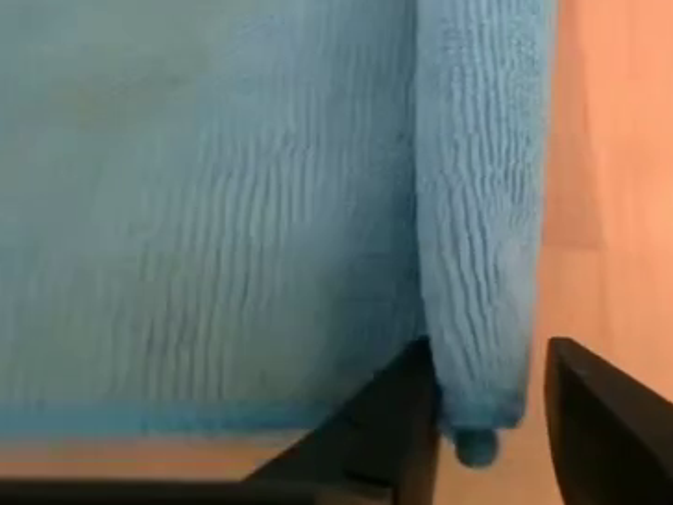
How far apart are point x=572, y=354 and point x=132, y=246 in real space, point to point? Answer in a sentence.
The distance from point x=572, y=354 to point x=132, y=246 is 3 in.
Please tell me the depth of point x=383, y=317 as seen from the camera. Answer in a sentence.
Relative to the camera, point x=383, y=317 sits at a depth of 4 in.
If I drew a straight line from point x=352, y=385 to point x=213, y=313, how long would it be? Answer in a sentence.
Point x=352, y=385 and point x=213, y=313 are 1 in apart.
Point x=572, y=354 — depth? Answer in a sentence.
The distance from the camera to point x=572, y=354 is 4 in.
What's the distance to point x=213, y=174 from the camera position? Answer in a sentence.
The camera's distance to point x=213, y=174 comes out to 4 in.
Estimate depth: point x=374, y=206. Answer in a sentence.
By my estimate, point x=374, y=206 is 4 in from the camera.
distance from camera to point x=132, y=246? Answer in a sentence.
From where the picture was taken, point x=132, y=246 is about 4 in away.
